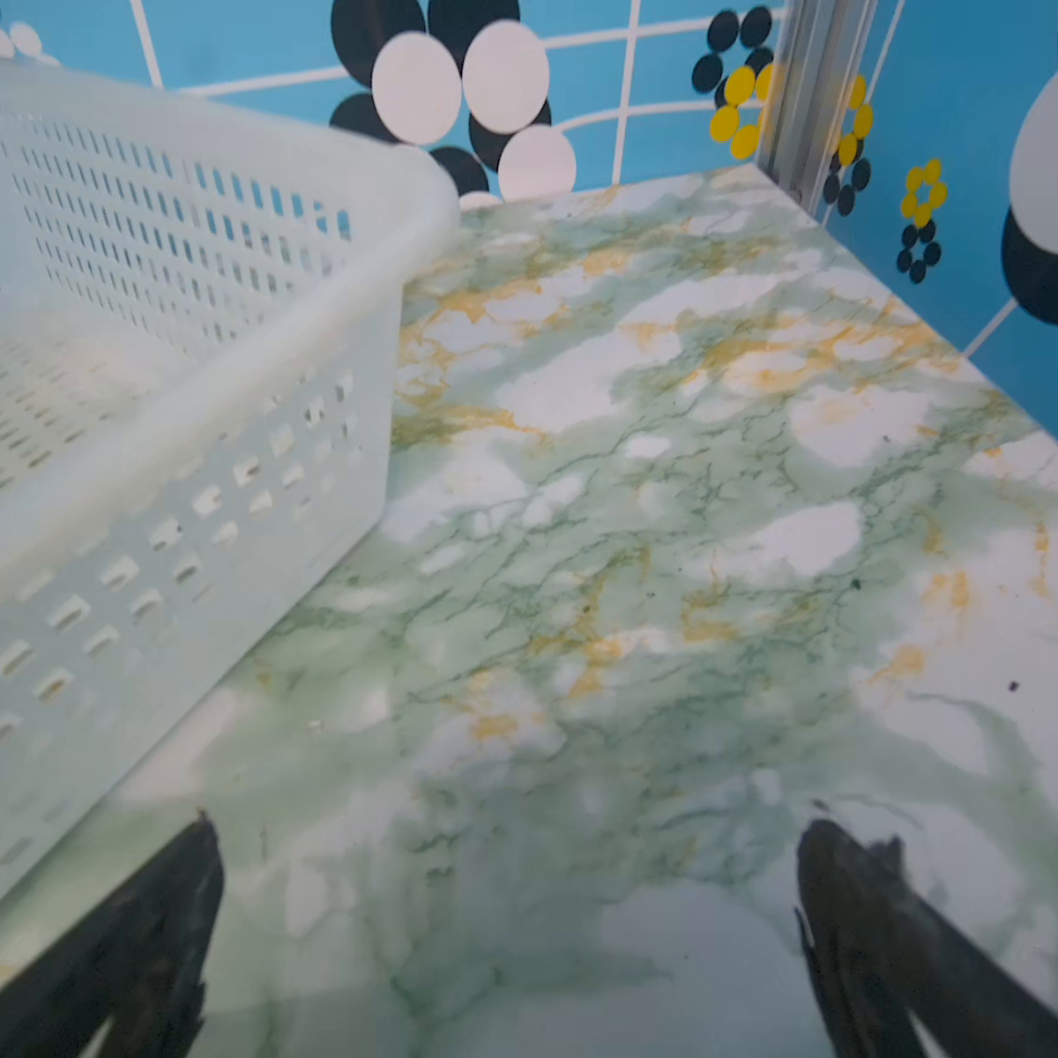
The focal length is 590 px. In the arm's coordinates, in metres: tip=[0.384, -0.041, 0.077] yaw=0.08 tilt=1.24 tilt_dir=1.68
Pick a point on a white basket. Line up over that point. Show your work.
White basket: at (5, 336)
Where the gripper would land: (513, 944)
Gap right in the picture ≈ -0.273 m
Gap up in the picture ≈ 0.255 m
Picture right, in the arm's axes = (cos(yaw), sin(yaw)) = (cos(0.08), sin(0.08)) = (0.997, 0.080)
Picture up, in the arm's axes = (-sin(yaw), cos(yaw)) = (-0.080, 0.997)
Move = gap right · picture right + gap up · picture up = -0.273 · (0.997, 0.080) + 0.255 · (-0.080, 0.997) = (-0.293, 0.232) m
Goal = tip + move = (0.384, -0.041) + (-0.293, 0.232) = (0.091, 0.191) m
Distance to move = √((-0.293)² + 0.232²) = 0.374 m
Lined up before moving (within 0.02 m)? 0.374 ≥ 0.02, so no
